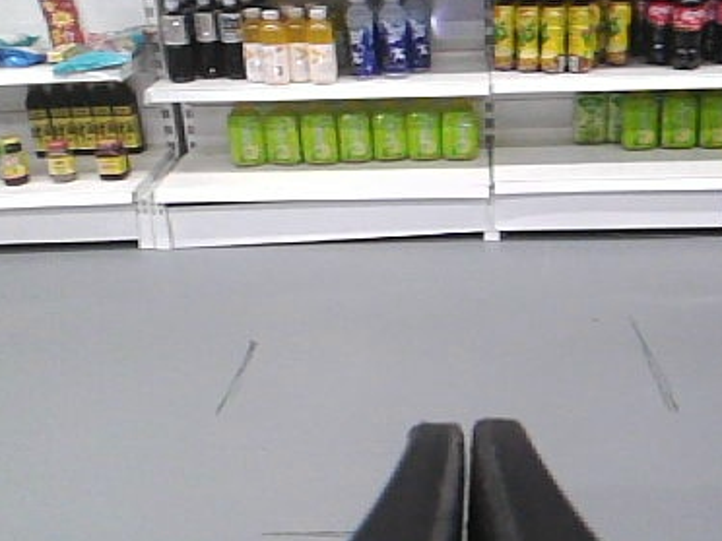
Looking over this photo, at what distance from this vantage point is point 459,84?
2452 mm

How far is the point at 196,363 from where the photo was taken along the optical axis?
6.789 feet

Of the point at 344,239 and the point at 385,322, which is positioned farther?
the point at 344,239

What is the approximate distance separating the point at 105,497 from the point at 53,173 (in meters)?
1.264

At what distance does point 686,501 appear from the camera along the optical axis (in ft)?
5.006

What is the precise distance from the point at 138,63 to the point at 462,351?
1.279 m

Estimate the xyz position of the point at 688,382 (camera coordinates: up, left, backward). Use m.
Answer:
(-0.223, -0.641, -1.846)

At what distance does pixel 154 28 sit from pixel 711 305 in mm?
1693

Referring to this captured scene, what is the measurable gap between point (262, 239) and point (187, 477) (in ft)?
3.306

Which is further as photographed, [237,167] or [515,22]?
[237,167]

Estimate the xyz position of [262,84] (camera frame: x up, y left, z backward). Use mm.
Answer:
(483, 253, -2521)

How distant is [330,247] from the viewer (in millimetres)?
2582

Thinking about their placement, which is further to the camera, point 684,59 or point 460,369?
point 684,59

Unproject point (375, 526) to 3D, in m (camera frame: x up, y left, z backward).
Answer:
(-0.024, -0.001, -0.091)

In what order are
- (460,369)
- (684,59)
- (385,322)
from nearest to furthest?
(460,369)
(385,322)
(684,59)

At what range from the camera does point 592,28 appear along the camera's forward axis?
2.420 metres

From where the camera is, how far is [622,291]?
7.275 feet

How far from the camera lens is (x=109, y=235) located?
264.1cm

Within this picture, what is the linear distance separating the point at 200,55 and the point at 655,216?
49.95 inches

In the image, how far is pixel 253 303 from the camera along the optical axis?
230.6cm

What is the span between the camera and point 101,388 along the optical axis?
200.8 centimetres

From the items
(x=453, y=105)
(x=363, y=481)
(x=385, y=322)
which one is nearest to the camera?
(x=363, y=481)

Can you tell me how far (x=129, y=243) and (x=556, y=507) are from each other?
266.9 cm
